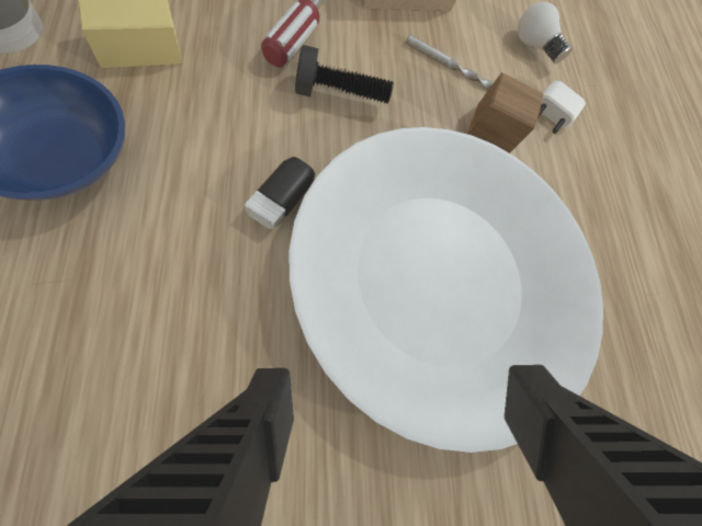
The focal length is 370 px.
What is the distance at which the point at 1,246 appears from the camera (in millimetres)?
192

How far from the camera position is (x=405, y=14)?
314mm

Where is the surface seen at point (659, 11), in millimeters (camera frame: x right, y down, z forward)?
(332, -271, 401)

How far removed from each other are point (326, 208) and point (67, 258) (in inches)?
5.53

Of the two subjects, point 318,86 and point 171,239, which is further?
point 318,86

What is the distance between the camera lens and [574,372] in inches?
8.46

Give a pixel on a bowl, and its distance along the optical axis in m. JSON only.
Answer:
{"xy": [55, 132], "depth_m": 0.214}

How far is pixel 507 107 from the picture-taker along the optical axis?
0.254 meters

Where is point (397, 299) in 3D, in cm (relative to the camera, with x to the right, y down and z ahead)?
(2.8, 2.2, 22.5)

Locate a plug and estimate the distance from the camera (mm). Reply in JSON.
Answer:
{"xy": [280, 192], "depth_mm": 219}

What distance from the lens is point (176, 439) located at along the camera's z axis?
0.181 metres

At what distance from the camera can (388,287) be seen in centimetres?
22.6

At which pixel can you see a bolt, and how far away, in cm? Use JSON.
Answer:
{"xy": [338, 79], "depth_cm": 25.1}

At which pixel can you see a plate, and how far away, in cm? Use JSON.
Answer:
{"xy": [441, 284], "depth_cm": 23.4}

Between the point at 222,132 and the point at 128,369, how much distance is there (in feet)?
0.497

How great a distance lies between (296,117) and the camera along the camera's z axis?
0.257 meters

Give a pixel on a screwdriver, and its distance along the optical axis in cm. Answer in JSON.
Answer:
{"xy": [291, 32], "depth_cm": 25.4}

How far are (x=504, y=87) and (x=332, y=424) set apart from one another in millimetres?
247

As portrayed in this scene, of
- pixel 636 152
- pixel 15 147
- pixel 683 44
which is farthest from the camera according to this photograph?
pixel 683 44

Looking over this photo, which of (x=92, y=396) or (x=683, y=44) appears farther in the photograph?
(x=683, y=44)

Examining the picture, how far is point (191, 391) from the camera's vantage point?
18.9 cm

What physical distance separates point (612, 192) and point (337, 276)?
24.1 centimetres

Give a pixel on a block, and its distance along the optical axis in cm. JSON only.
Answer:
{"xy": [506, 113], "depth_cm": 25.3}
